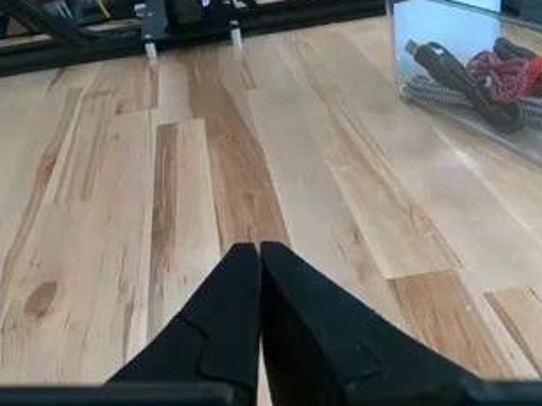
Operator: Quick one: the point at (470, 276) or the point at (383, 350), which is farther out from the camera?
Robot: The point at (470, 276) is further.
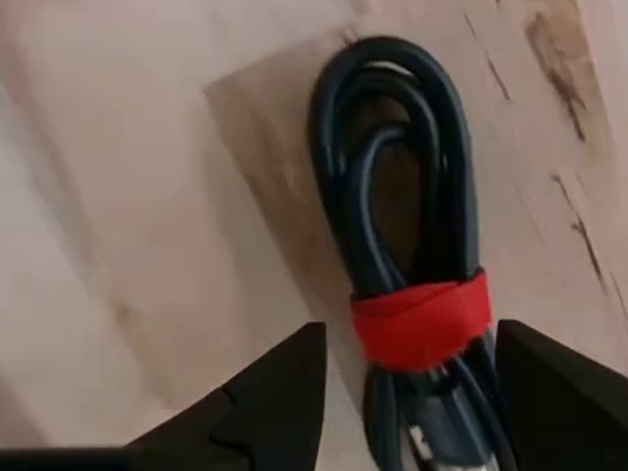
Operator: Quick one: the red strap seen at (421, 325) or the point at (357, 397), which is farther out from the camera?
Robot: The point at (357, 397) is further.
